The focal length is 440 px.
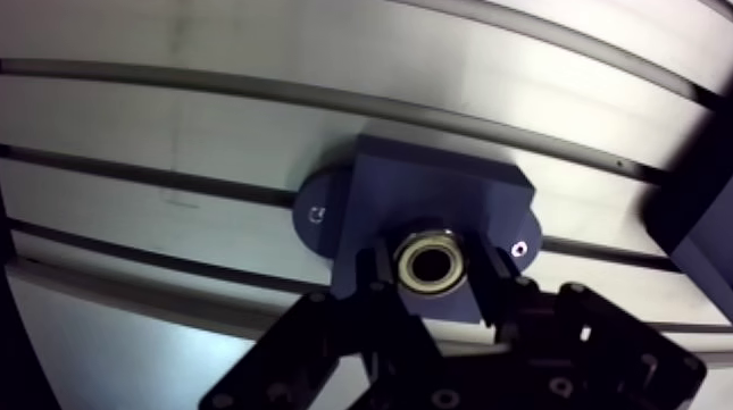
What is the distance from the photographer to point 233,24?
161 millimetres

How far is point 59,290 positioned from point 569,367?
10.38 inches

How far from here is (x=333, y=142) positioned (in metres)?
0.19

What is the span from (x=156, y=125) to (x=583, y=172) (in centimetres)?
20.2

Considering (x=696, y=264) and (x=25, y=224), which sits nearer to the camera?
(x=696, y=264)

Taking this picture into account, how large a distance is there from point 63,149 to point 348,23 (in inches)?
6.16

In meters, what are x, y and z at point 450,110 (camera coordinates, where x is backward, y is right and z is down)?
(-0.180, 0.036, -0.040)

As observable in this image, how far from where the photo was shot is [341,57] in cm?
16.9

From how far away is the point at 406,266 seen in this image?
17.3 cm

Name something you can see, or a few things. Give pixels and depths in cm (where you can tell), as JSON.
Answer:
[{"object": "steel ring bearing", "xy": [430, 257]}, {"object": "dark blue housing", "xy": [443, 192], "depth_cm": 17.0}]

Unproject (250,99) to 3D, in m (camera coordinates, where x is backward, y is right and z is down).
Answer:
(-0.176, -0.049, -0.045)

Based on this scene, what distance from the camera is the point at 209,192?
19.9 centimetres

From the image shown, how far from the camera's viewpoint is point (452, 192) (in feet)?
0.56

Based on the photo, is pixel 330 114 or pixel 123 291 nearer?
pixel 330 114

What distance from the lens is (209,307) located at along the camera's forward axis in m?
0.23

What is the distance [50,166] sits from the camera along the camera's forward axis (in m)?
0.19

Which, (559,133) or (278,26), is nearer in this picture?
(278,26)

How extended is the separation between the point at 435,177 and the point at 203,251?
123 mm
